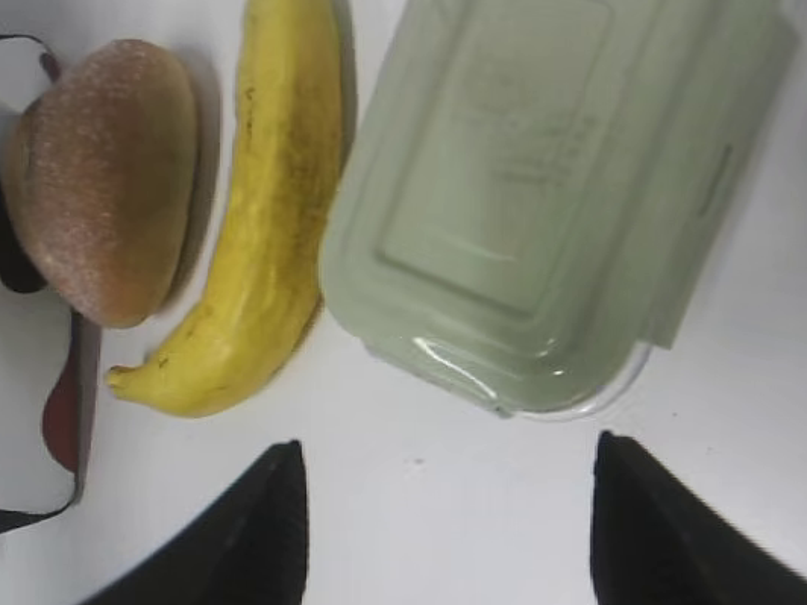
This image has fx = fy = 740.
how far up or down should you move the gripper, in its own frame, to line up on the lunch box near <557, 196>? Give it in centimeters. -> up 3
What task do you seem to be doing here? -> I seem to be handling food items and a container on a table, perhaps to pack a lunch.
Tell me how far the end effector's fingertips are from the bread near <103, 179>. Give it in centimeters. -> 21
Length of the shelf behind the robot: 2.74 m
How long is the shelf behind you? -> The shelf behind me is 2.74 m long.
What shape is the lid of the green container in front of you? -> It is a rectangle with rounded corners.
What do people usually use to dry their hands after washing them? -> A towel
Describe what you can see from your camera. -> A pale green container with a closed lid sits on a white surface, with a yellow banana beside it. To the left is a brown, rounded item that looks like bread, next to a white object with dark and red markings. Two dark gripper fingers show at the bottom of the view.
